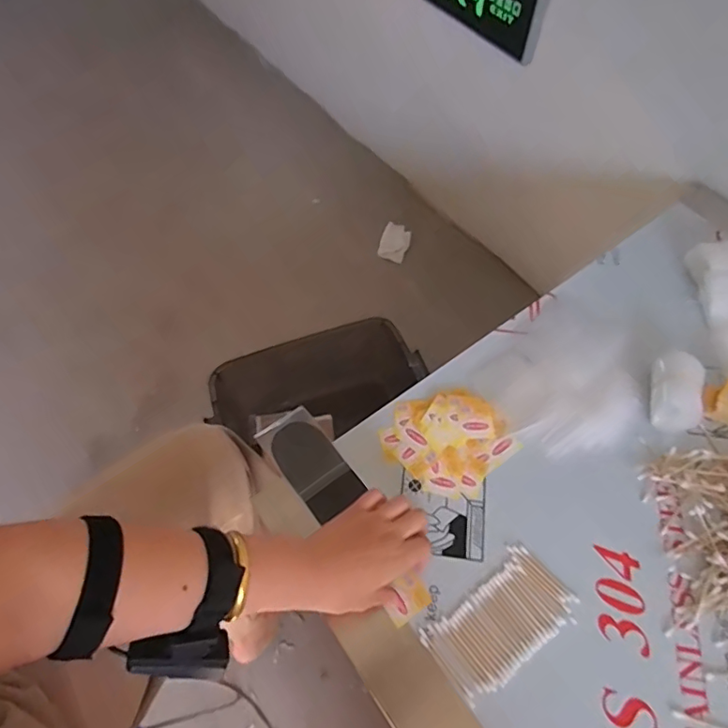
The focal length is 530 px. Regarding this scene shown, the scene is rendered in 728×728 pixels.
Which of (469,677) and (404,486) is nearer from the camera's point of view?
(469,677)

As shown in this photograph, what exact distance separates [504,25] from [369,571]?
96.2cm

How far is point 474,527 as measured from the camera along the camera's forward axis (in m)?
0.56

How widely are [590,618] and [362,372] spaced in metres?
0.69

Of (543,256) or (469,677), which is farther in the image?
(543,256)

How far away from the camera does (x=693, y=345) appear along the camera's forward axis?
65.7 centimetres

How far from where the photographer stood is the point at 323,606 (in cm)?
43.7

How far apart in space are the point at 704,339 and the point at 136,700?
0.73 metres

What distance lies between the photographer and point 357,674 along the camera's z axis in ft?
2.97

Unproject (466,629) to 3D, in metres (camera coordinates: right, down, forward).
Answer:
(0.098, 0.252, 0.508)

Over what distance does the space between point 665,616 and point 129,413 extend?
1080 millimetres

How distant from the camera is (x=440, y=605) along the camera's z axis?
523 mm

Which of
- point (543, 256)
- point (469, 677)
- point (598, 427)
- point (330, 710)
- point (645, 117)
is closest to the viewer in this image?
point (469, 677)

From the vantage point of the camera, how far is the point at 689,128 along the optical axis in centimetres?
110.1

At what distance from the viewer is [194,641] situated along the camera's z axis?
0.38 meters

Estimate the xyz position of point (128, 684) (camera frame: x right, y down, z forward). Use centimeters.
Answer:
(-21.0, 28.6, 47.7)

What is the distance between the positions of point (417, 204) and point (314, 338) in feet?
1.79

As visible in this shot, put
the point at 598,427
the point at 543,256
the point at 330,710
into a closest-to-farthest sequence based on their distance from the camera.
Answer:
the point at 598,427 → the point at 330,710 → the point at 543,256

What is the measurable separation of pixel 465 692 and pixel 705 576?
0.26 meters

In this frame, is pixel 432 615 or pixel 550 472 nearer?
pixel 432 615

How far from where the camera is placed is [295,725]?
0.86 metres

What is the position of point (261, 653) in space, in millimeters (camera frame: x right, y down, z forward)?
(-169, 476, 877)

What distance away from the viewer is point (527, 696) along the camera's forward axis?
572 millimetres
